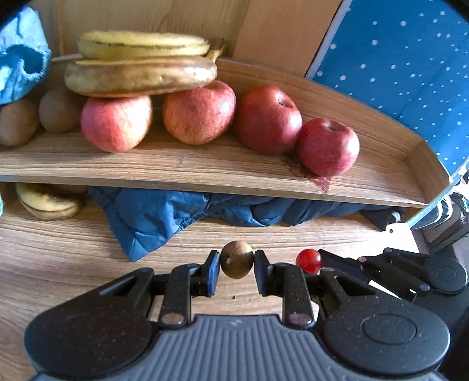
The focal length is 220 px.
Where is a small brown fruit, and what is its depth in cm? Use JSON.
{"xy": [236, 257], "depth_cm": 14.2}
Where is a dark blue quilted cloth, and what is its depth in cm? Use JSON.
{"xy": [144, 219], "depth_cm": 18.8}
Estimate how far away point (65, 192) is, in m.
0.184
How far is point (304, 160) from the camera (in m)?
0.215
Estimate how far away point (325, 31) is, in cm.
16.7
